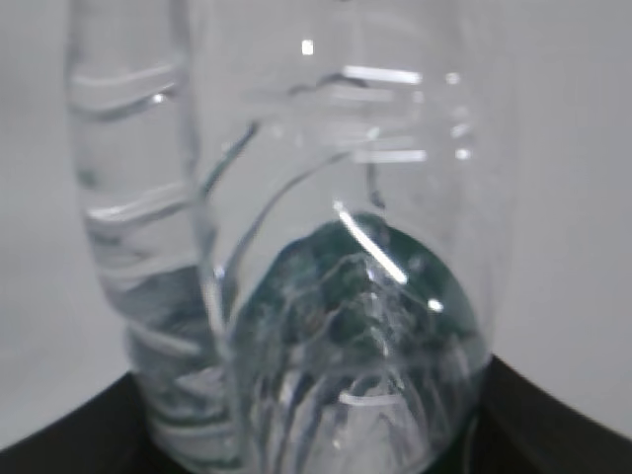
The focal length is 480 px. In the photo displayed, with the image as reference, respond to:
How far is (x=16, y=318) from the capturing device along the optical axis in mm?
230

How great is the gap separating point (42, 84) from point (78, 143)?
0.140 ft

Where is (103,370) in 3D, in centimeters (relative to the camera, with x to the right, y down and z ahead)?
(-12.5, 8.8, 28.4)

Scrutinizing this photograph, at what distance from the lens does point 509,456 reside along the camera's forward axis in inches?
2.49

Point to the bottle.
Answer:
(317, 247)

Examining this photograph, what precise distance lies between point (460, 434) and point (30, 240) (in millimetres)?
225

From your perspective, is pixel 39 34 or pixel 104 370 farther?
pixel 104 370

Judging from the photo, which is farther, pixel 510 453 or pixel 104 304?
pixel 104 304

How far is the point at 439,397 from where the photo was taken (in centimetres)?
9.6

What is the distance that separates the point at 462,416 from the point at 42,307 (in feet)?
0.75

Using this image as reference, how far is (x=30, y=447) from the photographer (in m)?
0.06

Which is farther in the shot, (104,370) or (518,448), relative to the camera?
(104,370)

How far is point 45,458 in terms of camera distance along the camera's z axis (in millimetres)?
62

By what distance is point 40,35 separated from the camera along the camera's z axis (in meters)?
0.24

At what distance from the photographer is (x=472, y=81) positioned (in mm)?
363

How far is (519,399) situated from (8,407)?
239 mm

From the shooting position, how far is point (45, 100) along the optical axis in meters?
0.24

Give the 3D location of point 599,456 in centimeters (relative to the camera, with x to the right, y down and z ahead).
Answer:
(3.5, 2.9, 6.0)
